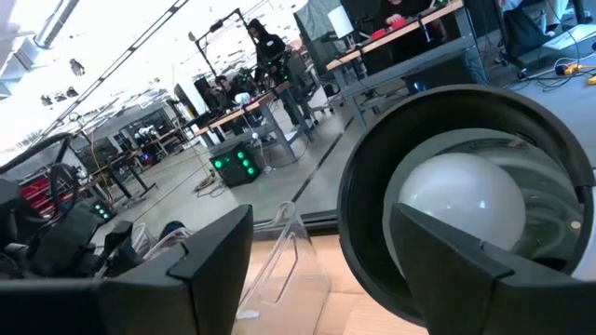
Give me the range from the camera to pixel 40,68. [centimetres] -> 446.0 centimetres
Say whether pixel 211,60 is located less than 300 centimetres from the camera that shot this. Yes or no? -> no
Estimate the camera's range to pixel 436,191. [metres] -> 0.153 metres
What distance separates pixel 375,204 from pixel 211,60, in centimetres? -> 462.1 centimetres
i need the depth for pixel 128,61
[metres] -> 4.673 metres
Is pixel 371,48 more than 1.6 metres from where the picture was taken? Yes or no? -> yes
